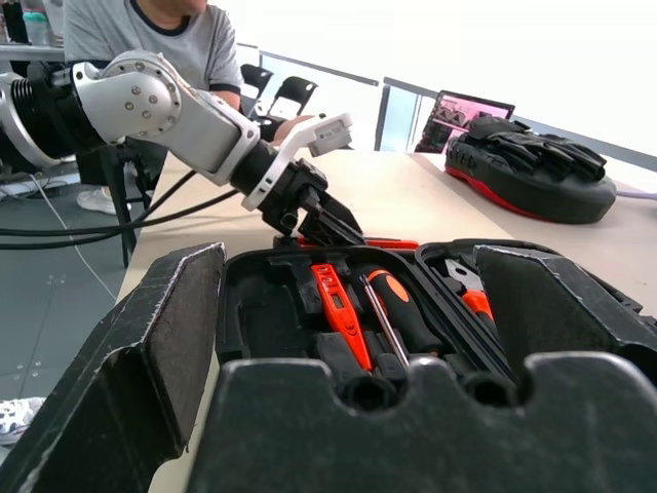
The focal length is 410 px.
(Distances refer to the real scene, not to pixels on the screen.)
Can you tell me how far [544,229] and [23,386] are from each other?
126.6 cm

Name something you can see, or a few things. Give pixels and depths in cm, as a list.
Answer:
- person (153, 36): 99.3 cm

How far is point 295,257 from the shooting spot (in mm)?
308

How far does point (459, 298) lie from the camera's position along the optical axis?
277mm

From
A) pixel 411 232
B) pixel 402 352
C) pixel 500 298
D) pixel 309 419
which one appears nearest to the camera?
pixel 309 419

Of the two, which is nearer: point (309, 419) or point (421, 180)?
point (309, 419)

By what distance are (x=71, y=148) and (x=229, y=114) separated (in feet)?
0.377

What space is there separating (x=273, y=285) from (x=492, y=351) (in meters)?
0.154

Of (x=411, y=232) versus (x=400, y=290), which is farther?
(x=411, y=232)

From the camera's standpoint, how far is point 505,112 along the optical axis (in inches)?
36.86

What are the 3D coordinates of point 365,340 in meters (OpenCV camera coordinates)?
(0.023, 0.058, 0.244)

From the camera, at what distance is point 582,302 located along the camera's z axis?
0.064 meters

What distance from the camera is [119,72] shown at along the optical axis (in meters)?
0.268

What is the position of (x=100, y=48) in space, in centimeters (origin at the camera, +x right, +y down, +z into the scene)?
(-53.8, -46.0, 95.0)

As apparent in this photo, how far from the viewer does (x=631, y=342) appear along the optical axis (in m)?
0.056

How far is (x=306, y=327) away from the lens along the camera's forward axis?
265mm

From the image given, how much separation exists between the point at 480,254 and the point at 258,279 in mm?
217

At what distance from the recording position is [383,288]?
0.283 metres
